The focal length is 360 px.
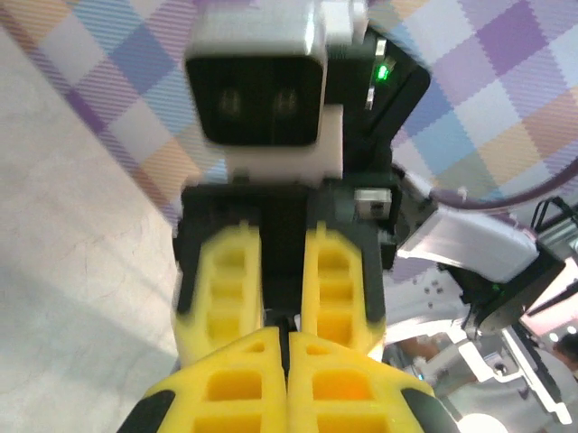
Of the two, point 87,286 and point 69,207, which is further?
point 69,207

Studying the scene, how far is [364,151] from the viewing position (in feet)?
0.771

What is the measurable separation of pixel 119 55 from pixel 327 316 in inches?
26.44

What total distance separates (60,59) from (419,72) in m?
0.661

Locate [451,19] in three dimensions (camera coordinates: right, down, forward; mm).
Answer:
(276, -328, 580)

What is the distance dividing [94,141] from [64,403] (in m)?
0.407

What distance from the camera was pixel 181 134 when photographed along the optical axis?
655 millimetres

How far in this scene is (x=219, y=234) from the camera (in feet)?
0.421

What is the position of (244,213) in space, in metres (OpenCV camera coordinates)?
(-0.016, -0.002, 0.140)

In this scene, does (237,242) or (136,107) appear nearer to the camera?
(237,242)

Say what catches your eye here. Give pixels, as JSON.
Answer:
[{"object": "green lamp", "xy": [381, 72]}]

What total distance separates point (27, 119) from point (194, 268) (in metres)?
0.479

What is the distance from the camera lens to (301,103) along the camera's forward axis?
112 millimetres

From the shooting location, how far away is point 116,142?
0.663 metres

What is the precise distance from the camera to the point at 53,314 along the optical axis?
33.0 cm

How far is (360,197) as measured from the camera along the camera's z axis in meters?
0.154

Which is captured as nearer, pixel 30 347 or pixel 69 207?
pixel 30 347

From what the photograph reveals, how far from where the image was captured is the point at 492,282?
1.224 feet
